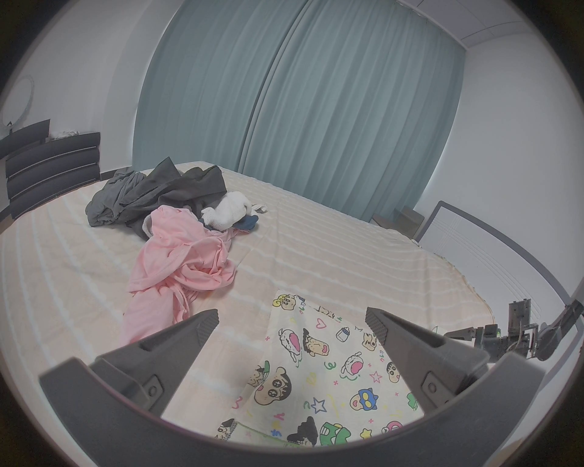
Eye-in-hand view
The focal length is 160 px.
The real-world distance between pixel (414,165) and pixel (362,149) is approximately 57.6 centimeters.
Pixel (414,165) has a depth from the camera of 120.0 centimeters.
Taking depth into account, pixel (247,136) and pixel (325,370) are 153.0 centimeters apart.
